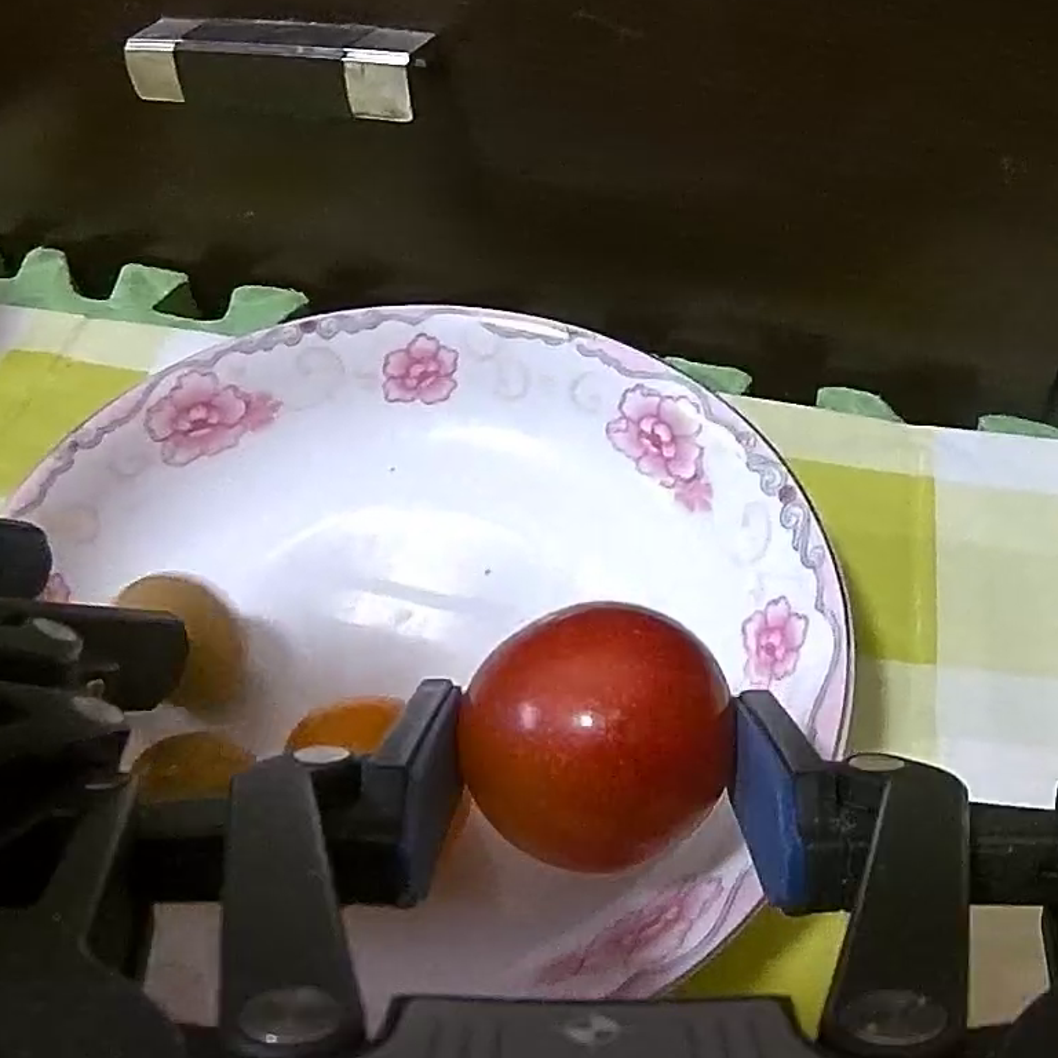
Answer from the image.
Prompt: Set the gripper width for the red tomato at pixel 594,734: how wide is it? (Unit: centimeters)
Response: About 3.7 cm.

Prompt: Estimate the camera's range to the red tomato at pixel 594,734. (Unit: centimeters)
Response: About 12.3 cm.

